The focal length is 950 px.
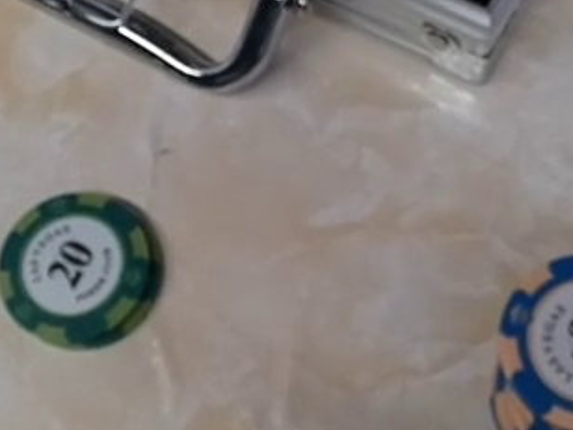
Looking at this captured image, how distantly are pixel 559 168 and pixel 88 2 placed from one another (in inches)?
5.39

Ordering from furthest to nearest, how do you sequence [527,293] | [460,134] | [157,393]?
1. [460,134]
2. [157,393]
3. [527,293]

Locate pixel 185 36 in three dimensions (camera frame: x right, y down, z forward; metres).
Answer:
(-0.029, -0.051, 0.267)

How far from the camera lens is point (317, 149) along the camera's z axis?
0.252 m

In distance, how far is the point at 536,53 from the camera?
0.848 ft

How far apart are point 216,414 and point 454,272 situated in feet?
0.226

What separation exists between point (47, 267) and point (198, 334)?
42 millimetres

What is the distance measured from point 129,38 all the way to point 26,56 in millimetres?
34

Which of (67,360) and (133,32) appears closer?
(67,360)

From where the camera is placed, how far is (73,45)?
26.9 centimetres

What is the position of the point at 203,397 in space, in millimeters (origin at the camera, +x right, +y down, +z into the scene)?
(-20, 45, 230)

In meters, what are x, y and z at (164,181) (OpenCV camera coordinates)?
(-0.032, -0.009, 0.251)

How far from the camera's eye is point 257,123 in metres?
0.256

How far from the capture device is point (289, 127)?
0.255m

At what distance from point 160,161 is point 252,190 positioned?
0.026m

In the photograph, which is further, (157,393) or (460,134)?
(460,134)

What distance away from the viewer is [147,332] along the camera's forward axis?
0.776 feet

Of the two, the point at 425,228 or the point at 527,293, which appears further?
the point at 425,228

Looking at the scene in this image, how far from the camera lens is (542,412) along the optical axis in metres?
0.197

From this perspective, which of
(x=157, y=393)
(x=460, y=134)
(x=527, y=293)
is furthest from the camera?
(x=460, y=134)

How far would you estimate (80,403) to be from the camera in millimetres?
231

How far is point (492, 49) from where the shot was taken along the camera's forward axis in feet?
0.780

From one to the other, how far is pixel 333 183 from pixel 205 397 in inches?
2.54
